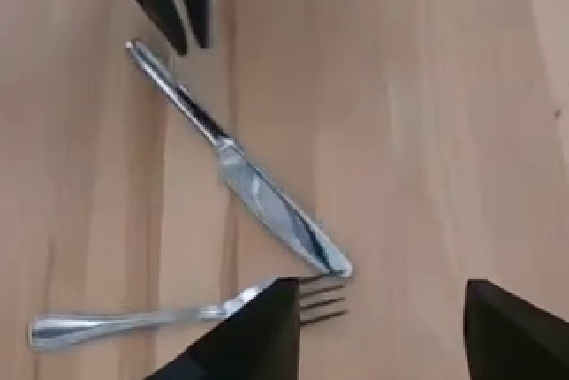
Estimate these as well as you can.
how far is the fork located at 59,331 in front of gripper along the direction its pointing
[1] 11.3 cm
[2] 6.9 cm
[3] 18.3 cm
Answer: [3]
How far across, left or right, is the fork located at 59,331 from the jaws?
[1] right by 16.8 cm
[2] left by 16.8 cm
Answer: [2]
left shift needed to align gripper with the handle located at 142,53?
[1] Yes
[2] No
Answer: [1]
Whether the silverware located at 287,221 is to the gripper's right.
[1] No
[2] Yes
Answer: [1]
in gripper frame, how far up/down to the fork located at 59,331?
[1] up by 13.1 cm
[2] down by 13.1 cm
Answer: [2]
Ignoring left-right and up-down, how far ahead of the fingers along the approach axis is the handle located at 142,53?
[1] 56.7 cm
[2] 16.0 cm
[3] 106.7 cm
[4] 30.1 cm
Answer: [4]
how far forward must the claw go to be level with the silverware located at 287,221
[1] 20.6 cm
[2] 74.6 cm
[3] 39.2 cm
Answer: [1]
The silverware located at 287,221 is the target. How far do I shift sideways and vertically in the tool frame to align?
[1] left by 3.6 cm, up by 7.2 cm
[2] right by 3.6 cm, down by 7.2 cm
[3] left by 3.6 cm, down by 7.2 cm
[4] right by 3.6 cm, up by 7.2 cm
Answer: [3]
